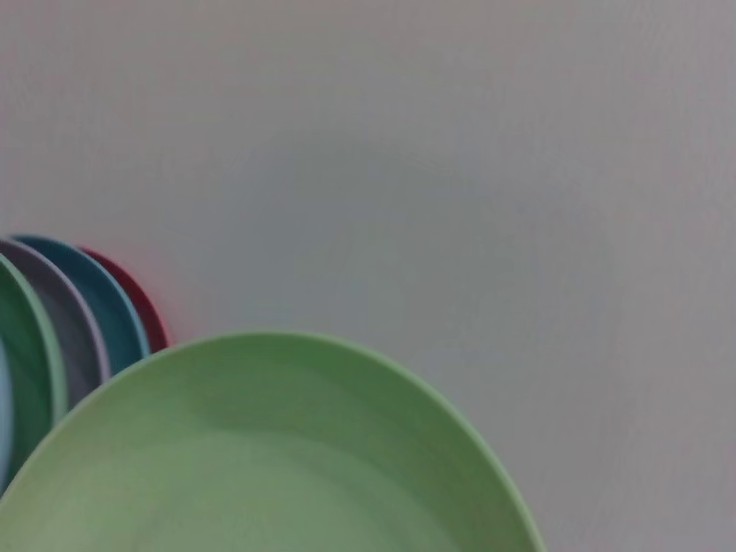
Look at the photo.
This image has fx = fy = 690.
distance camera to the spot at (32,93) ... 50.2 centimetres.
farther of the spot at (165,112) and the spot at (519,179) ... The spot at (165,112).
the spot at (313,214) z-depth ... 43.7 centimetres.
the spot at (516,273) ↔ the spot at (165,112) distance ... 25.7 centimetres.
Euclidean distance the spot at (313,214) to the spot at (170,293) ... 11.1 centimetres.
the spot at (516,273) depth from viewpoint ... 39.9 centimetres.
